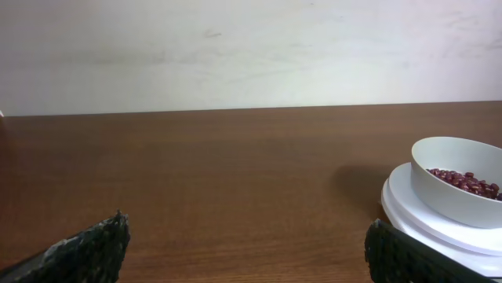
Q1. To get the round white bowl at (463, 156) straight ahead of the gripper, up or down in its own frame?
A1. down

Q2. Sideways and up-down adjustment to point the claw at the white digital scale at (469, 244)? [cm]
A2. right by 21.2 cm; down by 12.4 cm

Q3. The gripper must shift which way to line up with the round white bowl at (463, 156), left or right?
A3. right

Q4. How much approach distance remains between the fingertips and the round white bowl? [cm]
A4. 20.7 cm

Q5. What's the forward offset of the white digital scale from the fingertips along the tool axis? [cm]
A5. 10.6 cm

